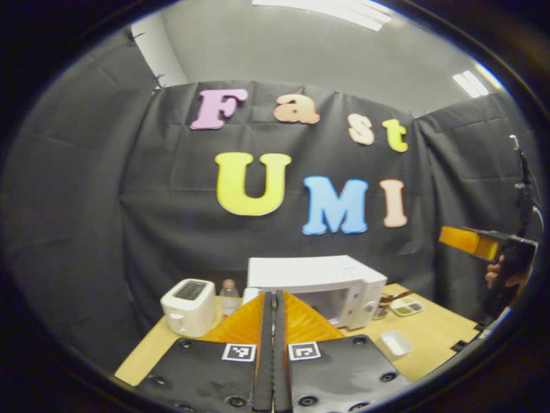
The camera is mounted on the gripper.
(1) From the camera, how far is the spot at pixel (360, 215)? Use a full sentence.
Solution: The camera depth at the spot at pixel (360, 215) is 92.1 cm.
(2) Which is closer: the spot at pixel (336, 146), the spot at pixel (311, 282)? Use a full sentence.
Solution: In the depth comparison of the spot at pixel (336, 146) and the spot at pixel (311, 282), the closer one is the spot at pixel (311, 282).
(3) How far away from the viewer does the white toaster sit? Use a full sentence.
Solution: As far as I can tell, the white toaster is 40.7 cm from the camera.
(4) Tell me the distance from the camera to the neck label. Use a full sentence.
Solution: There isn't a neck label in this view.
